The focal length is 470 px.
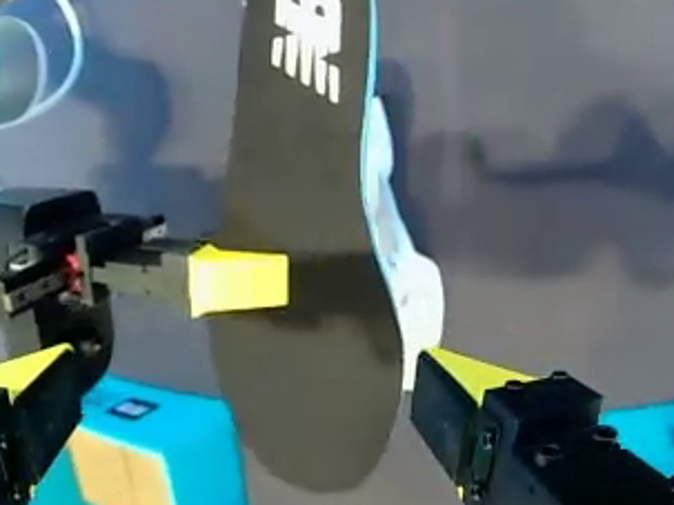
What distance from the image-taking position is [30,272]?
0.17 m

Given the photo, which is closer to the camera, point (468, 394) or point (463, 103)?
point (468, 394)

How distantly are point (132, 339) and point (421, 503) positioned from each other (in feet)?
1.42

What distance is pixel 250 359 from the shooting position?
21.2 centimetres

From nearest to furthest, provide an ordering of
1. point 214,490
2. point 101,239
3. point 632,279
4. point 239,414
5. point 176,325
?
point 101,239 < point 239,414 < point 632,279 < point 214,490 < point 176,325

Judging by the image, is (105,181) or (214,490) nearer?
(214,490)

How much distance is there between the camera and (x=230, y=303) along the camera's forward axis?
189 millimetres

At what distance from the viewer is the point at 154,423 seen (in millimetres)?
492

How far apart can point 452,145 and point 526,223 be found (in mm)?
102

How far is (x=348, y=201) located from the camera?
0.605ft

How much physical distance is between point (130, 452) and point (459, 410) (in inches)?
27.58

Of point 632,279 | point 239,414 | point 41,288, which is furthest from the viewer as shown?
point 632,279

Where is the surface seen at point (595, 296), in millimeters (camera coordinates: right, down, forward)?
(252, 52, 409)

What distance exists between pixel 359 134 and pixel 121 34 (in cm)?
51.7

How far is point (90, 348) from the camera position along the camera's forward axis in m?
0.23

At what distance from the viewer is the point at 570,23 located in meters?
0.37

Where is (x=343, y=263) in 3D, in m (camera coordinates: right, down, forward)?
(0.003, 0.005, 0.190)

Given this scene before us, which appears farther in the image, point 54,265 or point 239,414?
point 239,414

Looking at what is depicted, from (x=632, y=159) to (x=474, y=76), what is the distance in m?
0.18

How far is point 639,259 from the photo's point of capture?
390 mm

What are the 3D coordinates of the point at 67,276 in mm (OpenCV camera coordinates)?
(-119, 15, 187)

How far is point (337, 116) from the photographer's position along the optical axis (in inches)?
7.12

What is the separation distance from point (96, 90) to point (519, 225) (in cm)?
55.5
